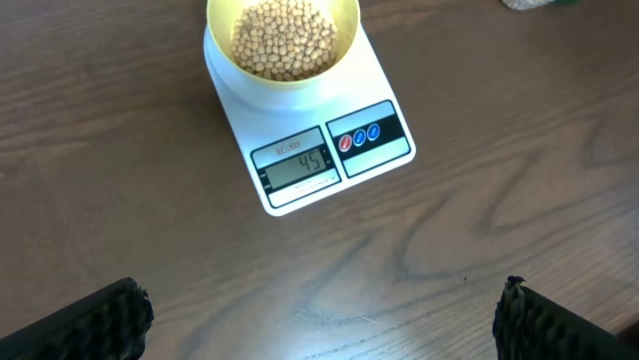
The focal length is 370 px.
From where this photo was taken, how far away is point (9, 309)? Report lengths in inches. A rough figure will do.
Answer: Approximately 12 in.
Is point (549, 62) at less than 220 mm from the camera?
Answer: No.
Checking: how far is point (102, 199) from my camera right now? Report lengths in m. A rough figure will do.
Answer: Point (102, 199) sits about 0.33 m away.
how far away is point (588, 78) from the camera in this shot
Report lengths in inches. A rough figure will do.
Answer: I'd say 16 in.
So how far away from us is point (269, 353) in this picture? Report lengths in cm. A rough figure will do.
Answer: Close to 32 cm.
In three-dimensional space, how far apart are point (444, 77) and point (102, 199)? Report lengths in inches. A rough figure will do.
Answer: Best guess: 14 in.
